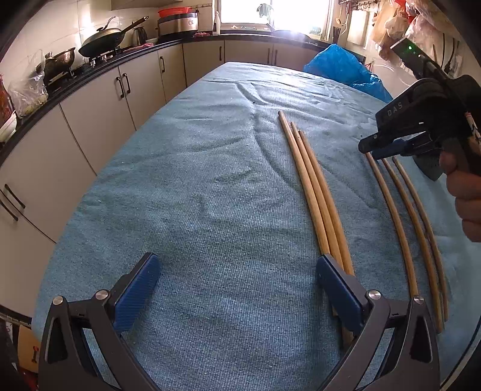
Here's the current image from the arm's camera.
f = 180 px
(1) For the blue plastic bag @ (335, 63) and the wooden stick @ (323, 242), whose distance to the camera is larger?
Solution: blue plastic bag
